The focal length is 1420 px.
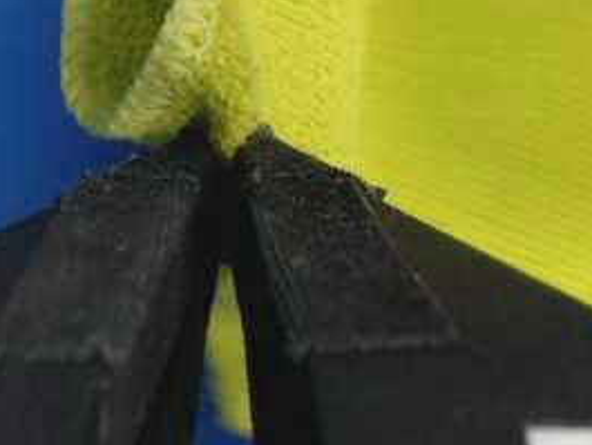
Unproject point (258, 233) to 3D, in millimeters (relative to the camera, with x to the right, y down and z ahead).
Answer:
(-3, 1, 124)

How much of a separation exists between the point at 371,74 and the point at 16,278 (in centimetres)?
11.8

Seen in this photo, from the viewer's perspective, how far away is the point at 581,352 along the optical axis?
0.313 feet

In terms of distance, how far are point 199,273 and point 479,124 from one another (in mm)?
88

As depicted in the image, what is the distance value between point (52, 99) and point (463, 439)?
14.8cm

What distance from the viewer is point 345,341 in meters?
0.10

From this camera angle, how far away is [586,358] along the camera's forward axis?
9.4 cm

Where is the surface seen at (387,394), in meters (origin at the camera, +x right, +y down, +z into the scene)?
(0.006, 0.011, 0.092)

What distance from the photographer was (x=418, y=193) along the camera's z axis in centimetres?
21.7

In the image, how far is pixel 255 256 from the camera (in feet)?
0.42

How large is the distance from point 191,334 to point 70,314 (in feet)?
0.13

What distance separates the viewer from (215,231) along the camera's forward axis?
0.15 m

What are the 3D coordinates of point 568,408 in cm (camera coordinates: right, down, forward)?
(1.7, 1.1, 9.0)

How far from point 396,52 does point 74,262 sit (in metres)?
0.12

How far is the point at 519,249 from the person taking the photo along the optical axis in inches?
8.51

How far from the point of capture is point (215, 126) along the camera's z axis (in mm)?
146

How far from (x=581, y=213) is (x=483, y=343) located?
124 mm

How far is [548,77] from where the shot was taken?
220mm
